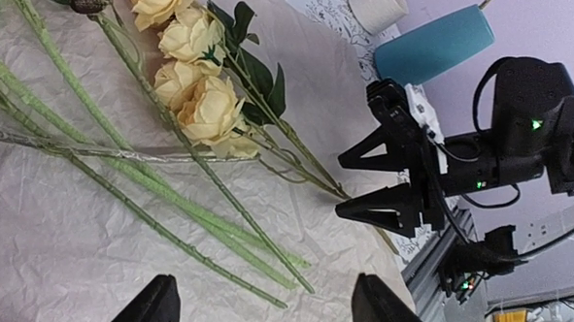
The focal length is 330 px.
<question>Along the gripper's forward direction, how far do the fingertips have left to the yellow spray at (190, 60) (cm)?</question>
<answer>Around 16.9 centimeters forward.</answer>
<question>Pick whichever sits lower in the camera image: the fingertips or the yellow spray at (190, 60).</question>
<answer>In the camera image, the fingertips appear lower than the yellow spray at (190, 60).</answer>
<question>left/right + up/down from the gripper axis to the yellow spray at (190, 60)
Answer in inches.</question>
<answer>Shift 2.2 inches left and 1.1 inches up.</answer>
